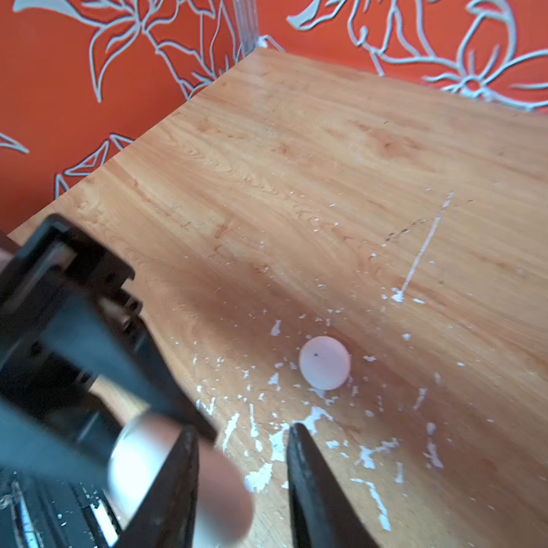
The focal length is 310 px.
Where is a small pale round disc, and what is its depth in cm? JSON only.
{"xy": [325, 360], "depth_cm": 30.3}
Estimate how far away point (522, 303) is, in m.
0.314
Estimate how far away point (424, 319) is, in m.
0.326
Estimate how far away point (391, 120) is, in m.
0.505
